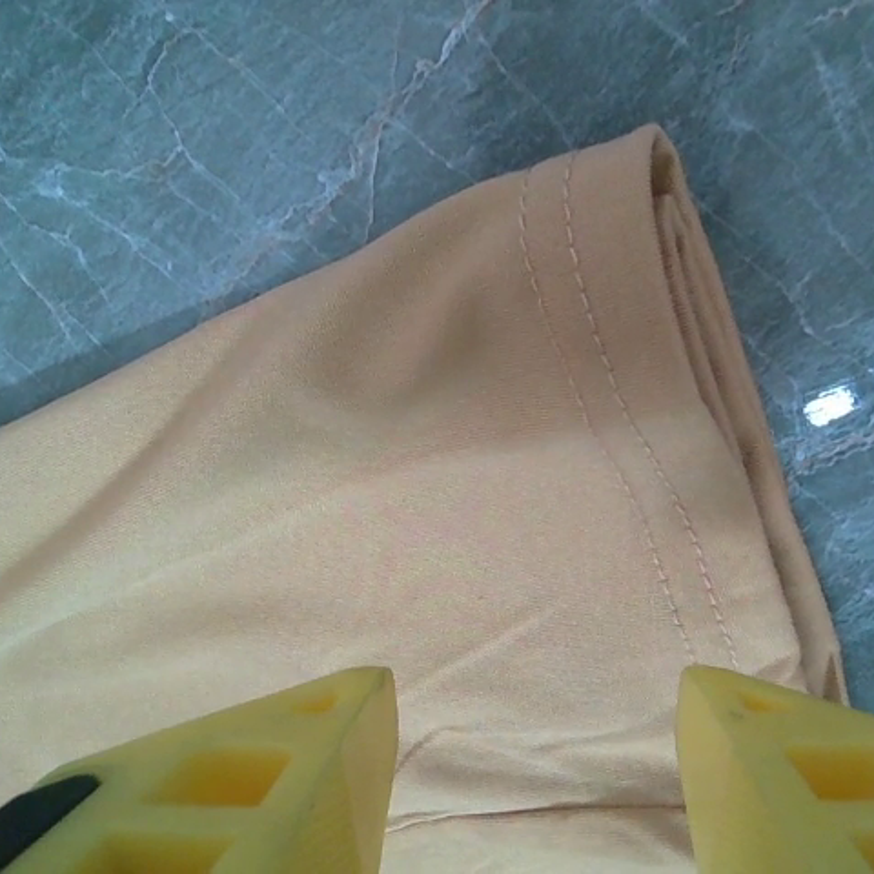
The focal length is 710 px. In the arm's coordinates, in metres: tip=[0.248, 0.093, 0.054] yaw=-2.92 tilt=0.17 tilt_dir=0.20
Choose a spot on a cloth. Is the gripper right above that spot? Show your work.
Cloth: at (472, 463)
Going straight down, the gripper lands at: (566, 560)
Error right in the image: about -0.016 m
Error up in the image: about 0.017 m
Image right, in the arm's axes = (cos(yaw), sin(yaw)) = (cos(-2.92), sin(-2.92)) = (-0.976, -0.220)
Image up, in the arm's axes = (-sin(yaw), cos(yaw)) = (0.220, -0.976)
Move = error right * image right + error up * image up = -0.016 * (-0.976, -0.220) + 0.017 * (0.220, -0.976) = (0.019, -0.013) m
Target = tip + move = (0.248, 0.093) + (0.019, -0.013) = (0.267, 0.080) m
Distance to move = sqrt(0.019^2 + (-0.013)^2) = 0.023 m
Lined up (within 0.02 m)? 0.023 >= 0.02, so no
